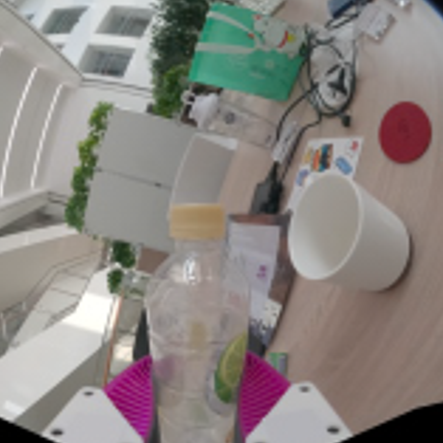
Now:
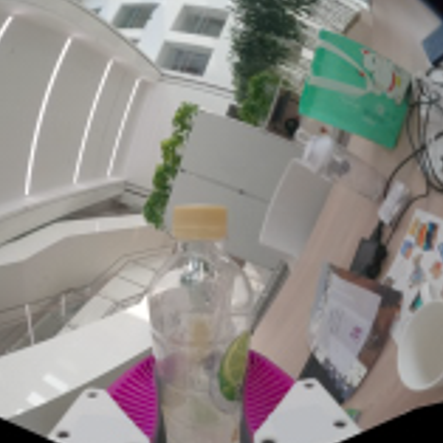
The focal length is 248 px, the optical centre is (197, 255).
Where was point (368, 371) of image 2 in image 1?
[283, 306]
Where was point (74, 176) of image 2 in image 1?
[0, 190]
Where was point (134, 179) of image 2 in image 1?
[56, 187]
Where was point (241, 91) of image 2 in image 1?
[157, 88]
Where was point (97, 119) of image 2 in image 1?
[20, 130]
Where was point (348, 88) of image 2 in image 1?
[234, 49]
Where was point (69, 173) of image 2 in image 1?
out of view
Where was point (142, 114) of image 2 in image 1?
[63, 120]
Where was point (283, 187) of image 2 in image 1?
[186, 162]
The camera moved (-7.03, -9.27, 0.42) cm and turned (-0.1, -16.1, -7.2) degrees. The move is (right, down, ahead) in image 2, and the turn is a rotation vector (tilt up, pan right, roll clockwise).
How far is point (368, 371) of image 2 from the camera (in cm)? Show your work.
Match in image 1: (283, 306)
Lens distortion: too large to triangulate
Estimated depth ~ 29.9 cm
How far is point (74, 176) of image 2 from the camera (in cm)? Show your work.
Match in image 1: (0, 190)
Lens distortion: too large to triangulate
Estimated depth ~ 649.9 cm
